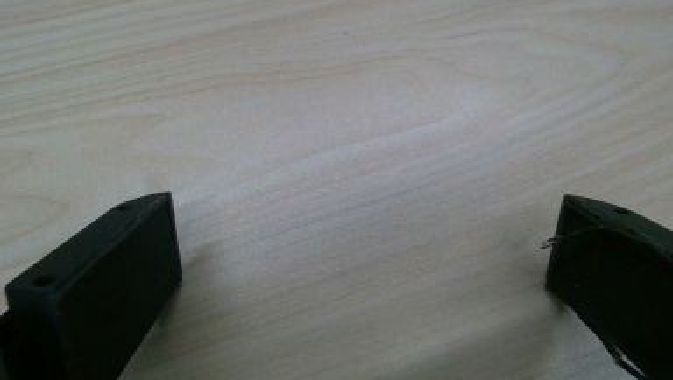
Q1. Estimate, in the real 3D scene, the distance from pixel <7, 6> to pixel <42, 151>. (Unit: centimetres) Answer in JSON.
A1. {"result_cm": 7.3}

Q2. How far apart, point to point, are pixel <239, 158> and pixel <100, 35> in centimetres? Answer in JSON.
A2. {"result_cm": 7.6}

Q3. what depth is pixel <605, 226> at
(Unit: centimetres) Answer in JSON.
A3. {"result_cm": 7.2}

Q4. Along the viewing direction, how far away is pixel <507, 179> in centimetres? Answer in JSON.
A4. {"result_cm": 11.2}

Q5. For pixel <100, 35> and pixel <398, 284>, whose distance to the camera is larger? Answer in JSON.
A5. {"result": "pixel <100, 35>"}

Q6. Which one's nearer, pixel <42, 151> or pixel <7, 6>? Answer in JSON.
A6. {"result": "pixel <42, 151>"}

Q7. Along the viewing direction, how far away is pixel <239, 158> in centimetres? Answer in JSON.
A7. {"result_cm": 11.4}

